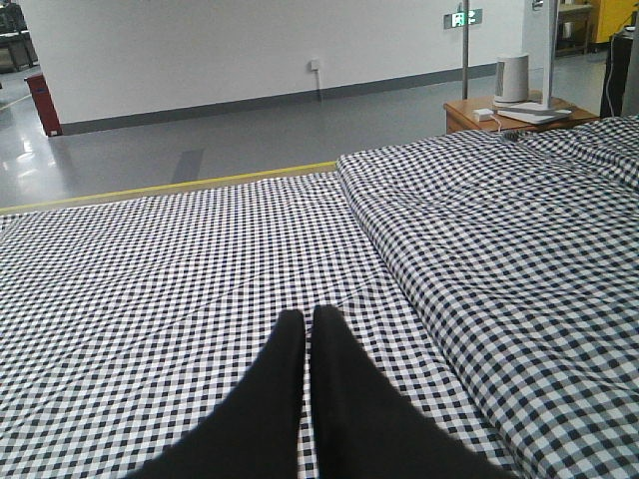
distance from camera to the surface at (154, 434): 0.675 meters
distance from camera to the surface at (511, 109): 1.843 meters
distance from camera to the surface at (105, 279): 1.076 meters
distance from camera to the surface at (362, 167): 1.354 meters
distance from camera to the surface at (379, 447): 0.064 meters
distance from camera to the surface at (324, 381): 0.086 meters
